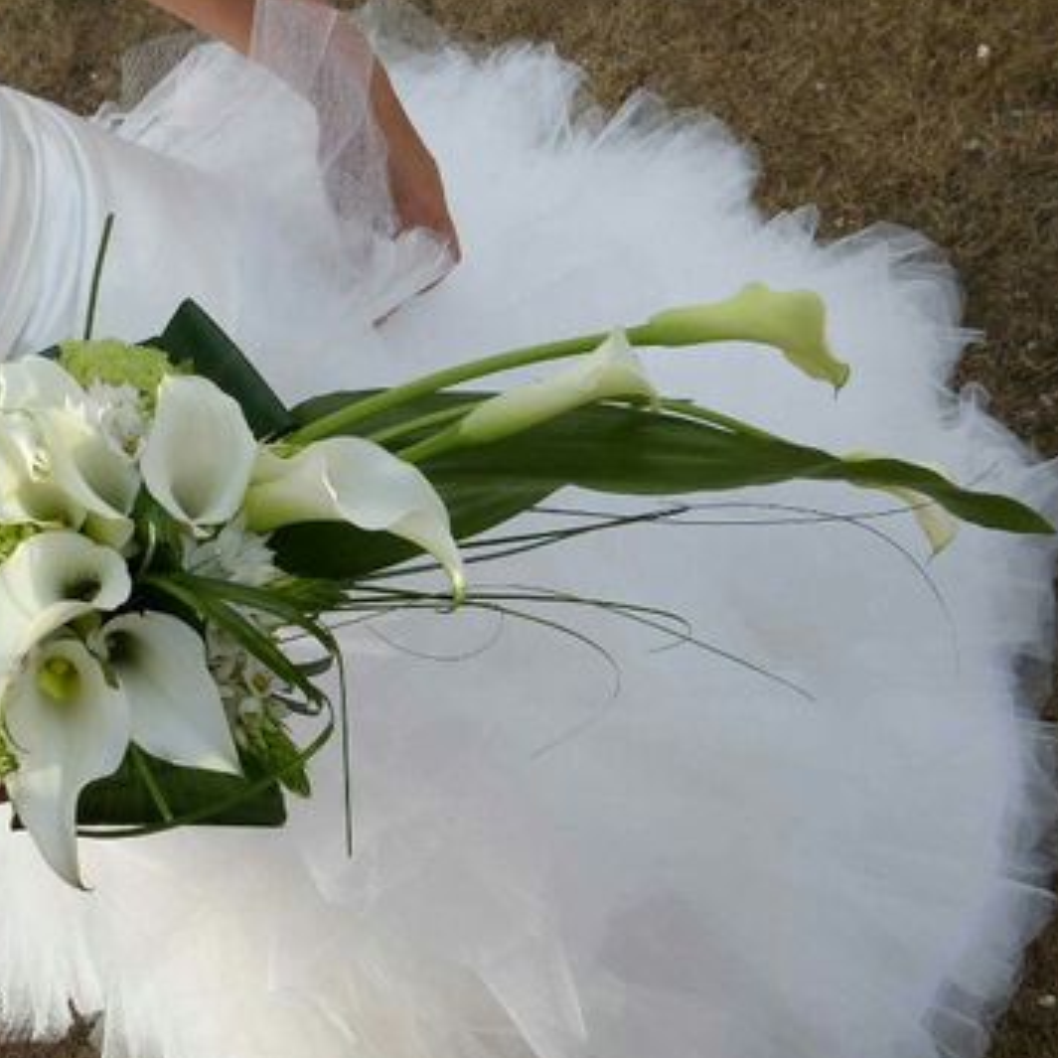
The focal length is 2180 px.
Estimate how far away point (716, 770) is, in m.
1.552
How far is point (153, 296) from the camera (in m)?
1.505
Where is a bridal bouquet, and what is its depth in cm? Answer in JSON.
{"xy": [242, 546], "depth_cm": 101.1}
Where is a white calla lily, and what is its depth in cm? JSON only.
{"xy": [61, 746], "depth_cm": 95.3}
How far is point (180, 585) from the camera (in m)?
0.979
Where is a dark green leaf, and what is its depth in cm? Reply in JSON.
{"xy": [606, 469], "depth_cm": 106.1}
